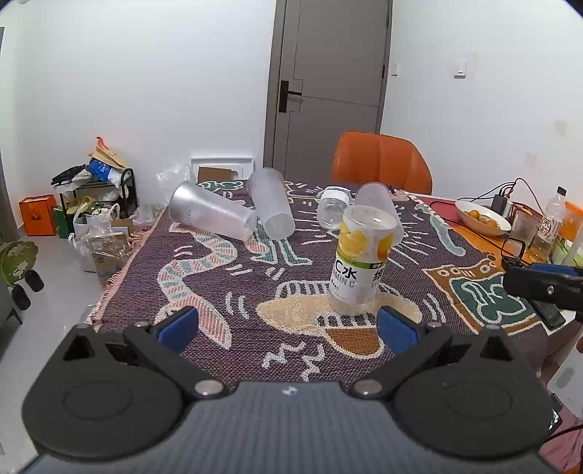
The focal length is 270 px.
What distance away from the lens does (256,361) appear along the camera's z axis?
0.260 m

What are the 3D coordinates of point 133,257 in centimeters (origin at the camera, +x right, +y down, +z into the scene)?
(-26.2, 2.3, 40.5)

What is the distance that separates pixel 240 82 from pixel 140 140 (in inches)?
32.21

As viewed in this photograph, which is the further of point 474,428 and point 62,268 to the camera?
point 62,268

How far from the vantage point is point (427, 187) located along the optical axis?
1032 millimetres

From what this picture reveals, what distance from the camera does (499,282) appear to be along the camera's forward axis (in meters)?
0.395

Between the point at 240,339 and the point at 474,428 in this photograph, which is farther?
the point at 240,339

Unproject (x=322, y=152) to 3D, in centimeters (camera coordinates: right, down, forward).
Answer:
(24.6, -67.1, 192.5)

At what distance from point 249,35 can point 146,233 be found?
166.0 centimetres

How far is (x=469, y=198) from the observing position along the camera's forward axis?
1036 millimetres

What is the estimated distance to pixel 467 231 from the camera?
2.060 feet

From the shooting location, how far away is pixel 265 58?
1524mm

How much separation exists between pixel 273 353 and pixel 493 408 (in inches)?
9.95

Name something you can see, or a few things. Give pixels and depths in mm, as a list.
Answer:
- lemon-label cup (359,263): 284 mm
- patterned table cover (204,276): 374 mm
- small jar (329,211): 516 mm

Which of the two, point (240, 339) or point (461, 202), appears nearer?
point (240, 339)

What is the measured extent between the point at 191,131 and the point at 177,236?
1.538 metres

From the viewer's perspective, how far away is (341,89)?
169.3 centimetres

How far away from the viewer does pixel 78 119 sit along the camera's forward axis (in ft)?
4.648
